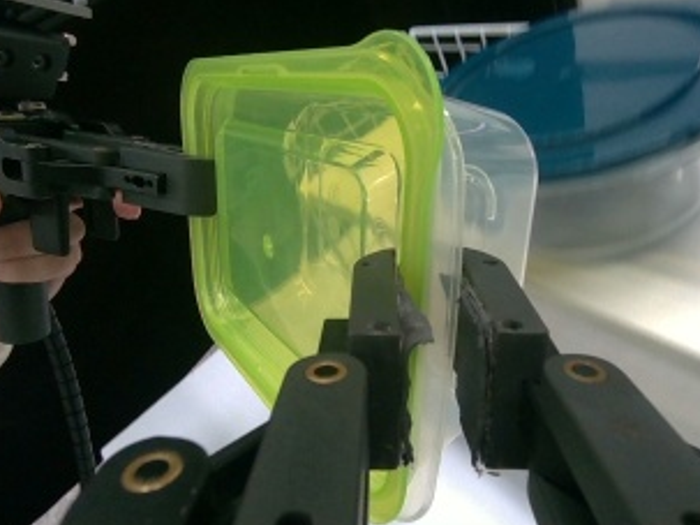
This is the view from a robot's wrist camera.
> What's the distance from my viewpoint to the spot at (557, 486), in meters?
0.067
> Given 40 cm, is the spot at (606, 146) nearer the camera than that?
Yes.
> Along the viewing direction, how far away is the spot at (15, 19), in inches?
8.6
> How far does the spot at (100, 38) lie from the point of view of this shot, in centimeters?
100.4
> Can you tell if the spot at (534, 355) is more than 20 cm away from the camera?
No.
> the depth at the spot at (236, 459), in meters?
0.063
